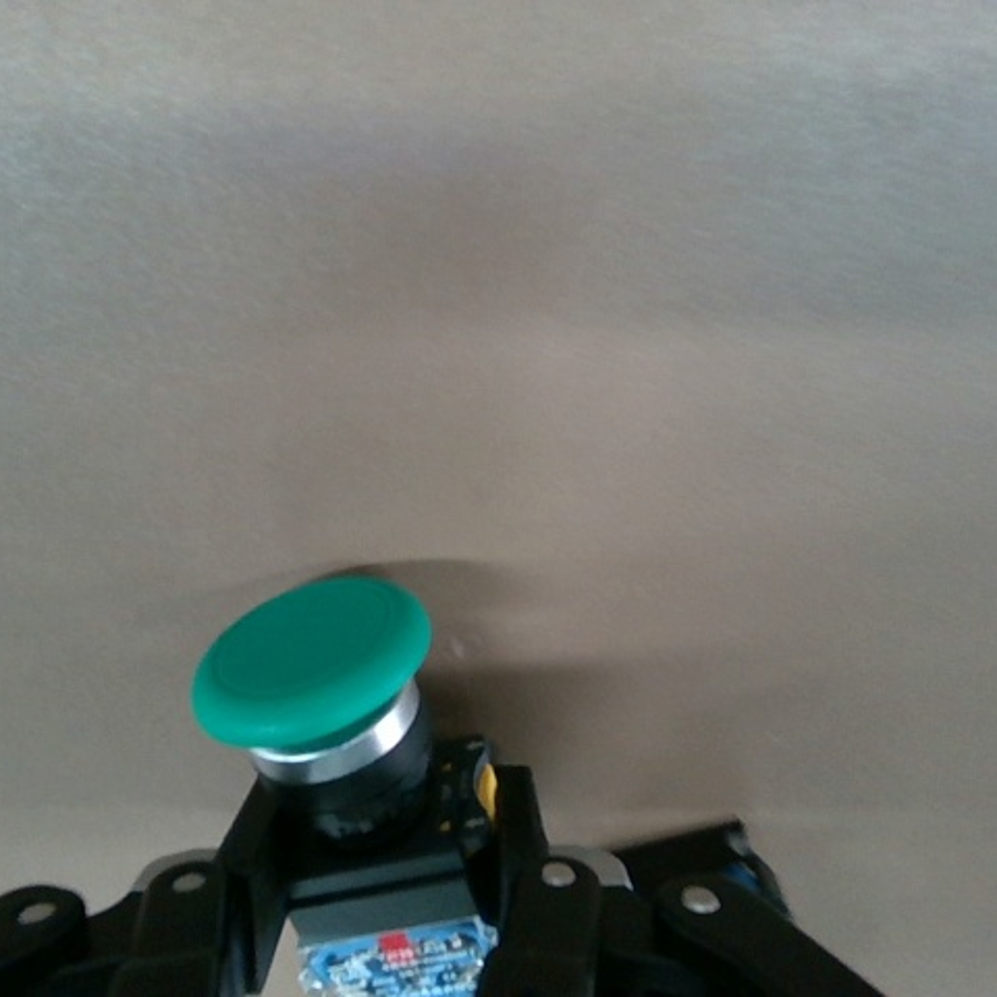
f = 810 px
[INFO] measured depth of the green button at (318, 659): 0.128 metres
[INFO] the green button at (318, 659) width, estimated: 0.039 metres
